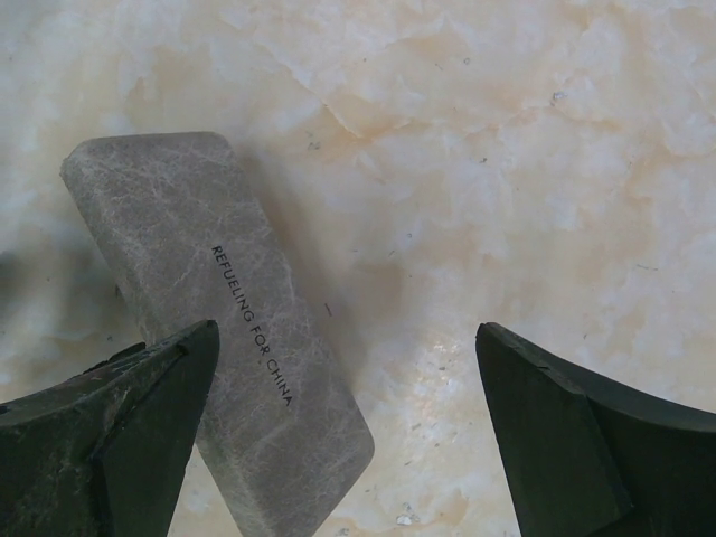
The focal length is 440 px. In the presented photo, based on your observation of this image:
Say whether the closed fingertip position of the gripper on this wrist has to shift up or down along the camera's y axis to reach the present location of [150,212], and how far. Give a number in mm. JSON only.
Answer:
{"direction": "up", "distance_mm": 42}

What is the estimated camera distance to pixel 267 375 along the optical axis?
0.558 ft

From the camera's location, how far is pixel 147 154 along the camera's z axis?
0.536ft

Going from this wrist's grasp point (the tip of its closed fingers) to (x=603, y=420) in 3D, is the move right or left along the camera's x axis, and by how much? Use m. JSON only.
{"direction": "right", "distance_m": 0.047}

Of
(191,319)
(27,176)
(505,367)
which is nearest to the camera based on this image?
(505,367)

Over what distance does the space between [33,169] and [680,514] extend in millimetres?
272

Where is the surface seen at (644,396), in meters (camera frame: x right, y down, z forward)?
(0.057, 0.025, 0.086)

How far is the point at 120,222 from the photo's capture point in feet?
0.483

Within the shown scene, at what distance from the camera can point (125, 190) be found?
153 millimetres

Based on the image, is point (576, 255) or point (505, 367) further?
point (576, 255)

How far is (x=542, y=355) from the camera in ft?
0.363

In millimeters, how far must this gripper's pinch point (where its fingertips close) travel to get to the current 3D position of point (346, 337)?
78

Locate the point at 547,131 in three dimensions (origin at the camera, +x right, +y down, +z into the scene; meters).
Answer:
(0.098, -0.073, 0.226)

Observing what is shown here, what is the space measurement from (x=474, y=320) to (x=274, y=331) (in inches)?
4.21

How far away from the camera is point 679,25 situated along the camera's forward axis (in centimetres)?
22.7

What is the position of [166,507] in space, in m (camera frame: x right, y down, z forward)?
(-0.049, 0.060, 0.111)

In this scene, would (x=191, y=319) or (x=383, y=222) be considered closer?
(x=191, y=319)

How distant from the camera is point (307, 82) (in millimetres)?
220

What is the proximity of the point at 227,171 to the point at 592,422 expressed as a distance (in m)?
0.163

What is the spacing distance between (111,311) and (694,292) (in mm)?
306

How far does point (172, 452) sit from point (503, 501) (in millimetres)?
190

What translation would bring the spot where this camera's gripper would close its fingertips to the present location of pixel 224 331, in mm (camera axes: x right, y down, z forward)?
(-46, 2, 13)

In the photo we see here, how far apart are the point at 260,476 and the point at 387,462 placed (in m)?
0.092

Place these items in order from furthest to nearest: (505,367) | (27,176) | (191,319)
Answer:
(27,176)
(191,319)
(505,367)

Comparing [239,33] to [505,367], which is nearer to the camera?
[505,367]

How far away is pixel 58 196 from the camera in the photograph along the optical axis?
21.7cm

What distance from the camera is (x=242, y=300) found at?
6.75 inches
